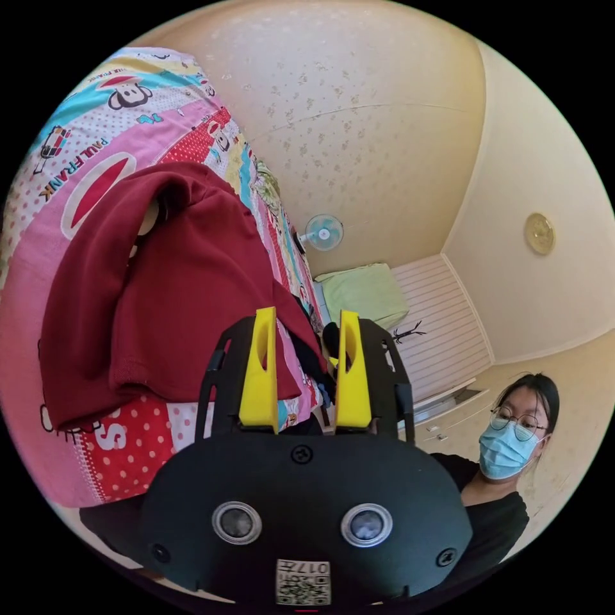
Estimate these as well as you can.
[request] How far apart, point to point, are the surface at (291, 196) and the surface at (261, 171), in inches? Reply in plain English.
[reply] Measured in 3D, the distance from the surface at (291, 196) to the surface at (261, 171) is 18.7in.
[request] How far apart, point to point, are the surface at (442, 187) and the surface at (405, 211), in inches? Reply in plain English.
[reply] Measured in 3D, the distance from the surface at (442, 187) to the surface at (405, 211) is 24.7in.
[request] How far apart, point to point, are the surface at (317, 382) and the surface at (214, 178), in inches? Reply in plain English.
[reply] Measured in 3D, the distance from the surface at (317, 382) to the surface at (214, 178) is 34.3in.
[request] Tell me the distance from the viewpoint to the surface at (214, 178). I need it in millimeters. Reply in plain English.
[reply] From the viewpoint of this photo, the surface at (214, 178) is 374mm away.
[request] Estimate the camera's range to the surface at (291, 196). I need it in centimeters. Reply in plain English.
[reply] The estimated depth of the surface at (291, 196) from the camera is 148.3cm.
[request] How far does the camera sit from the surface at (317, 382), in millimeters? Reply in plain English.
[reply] From the viewpoint of this photo, the surface at (317, 382) is 802mm away.
